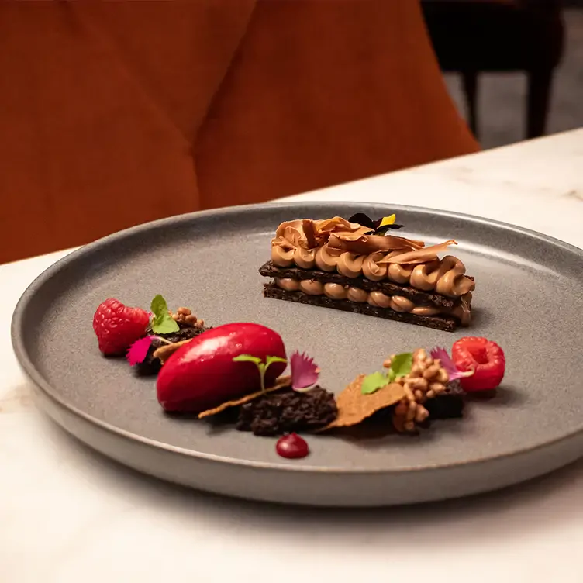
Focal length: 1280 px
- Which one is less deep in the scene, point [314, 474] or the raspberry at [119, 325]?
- Point [314, 474], it seems.
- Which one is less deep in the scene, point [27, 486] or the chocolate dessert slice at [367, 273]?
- Point [27, 486], it seems.
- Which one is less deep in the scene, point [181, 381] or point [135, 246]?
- Point [181, 381], it seems.
